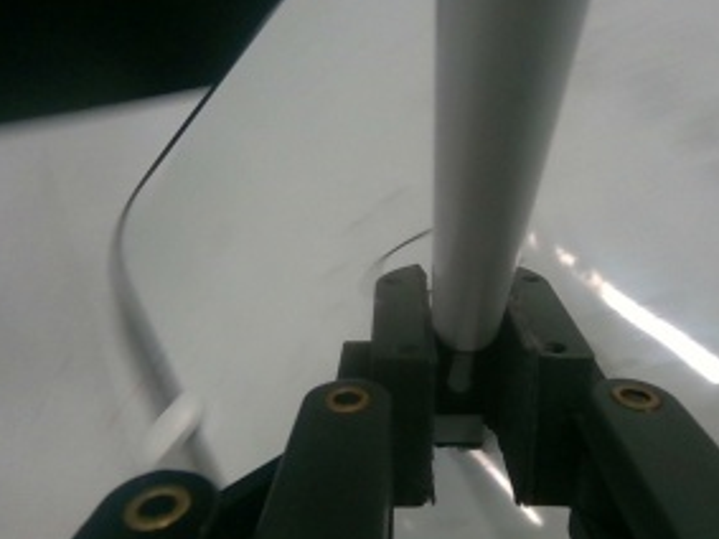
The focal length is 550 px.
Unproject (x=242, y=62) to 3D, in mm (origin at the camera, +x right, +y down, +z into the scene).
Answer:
(-47, -84, 230)

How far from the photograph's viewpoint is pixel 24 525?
18.1 centimetres

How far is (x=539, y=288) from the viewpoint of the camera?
0.110 metres

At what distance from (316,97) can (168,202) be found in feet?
0.246

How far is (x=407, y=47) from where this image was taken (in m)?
0.172

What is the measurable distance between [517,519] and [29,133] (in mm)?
410

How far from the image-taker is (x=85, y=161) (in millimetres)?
363

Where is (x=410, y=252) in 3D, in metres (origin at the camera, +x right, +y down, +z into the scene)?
(0.013, -0.004, 0.142)

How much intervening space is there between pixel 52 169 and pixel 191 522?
0.355 m

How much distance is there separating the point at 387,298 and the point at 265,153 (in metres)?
0.118

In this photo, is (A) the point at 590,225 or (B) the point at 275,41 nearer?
(A) the point at 590,225

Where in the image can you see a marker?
[494, 141]

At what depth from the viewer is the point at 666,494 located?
51 millimetres

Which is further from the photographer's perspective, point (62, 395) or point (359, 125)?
point (62, 395)

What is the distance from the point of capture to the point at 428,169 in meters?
0.149

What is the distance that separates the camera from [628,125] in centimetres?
11.8

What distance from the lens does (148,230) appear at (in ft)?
0.739

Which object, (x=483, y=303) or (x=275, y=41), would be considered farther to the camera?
(x=275, y=41)
